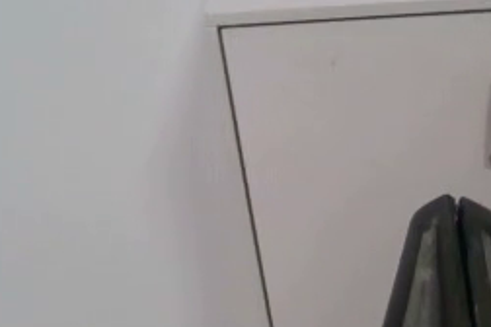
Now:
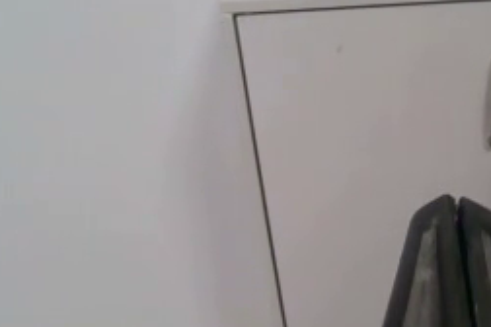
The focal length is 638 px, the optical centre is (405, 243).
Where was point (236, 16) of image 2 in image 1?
[221, 29]
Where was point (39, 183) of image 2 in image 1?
[17, 198]
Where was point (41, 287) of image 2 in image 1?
[21, 304]
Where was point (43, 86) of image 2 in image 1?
[19, 97]
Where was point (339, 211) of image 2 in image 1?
[333, 231]
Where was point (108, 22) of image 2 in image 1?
[87, 30]
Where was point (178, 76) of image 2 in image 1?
[162, 86]
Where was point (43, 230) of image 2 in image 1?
[22, 246]
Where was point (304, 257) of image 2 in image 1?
[296, 280]
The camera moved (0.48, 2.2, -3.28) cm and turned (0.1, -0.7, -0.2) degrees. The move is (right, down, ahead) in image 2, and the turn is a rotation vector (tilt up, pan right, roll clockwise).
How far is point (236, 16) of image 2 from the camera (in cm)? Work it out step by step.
Match in image 1: (221, 29)
Lens distortion: small
Without the rotation = (221, 29) rotated by (-0.1, 0.7, 0.2) degrees = (230, 30)
Shift in y = 30 - 16 = 14 px
Pixels from centre = 30 - 243 = -213 px
Depth = (focal length * move down - pixels from centre * move ahead) / shift = (638 * 2.2 - (-213) * (-3.28)) / 14 = (1403.6 - 698.64) / 14 = 704.96 / 14 = 50.4 cm
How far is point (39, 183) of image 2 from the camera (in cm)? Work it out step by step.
Match in image 1: (17, 198)
Lens distortion: small
Without the rotation = (17, 198) rotated by (-0.1, 0.7, 0.2) degrees = (28, 198)
Shift in y = 198 - 183 = 15 px
Pixels from centre = 198 - 243 = -45 px
Depth = (focal length * move down - pixels from centre * move ahead) / shift = (638 * 2.2 - (-45) * (-3.28)) / 15 = (1403.6 - 147.6) / 15 = 1256 / 15 = 83.7 cm
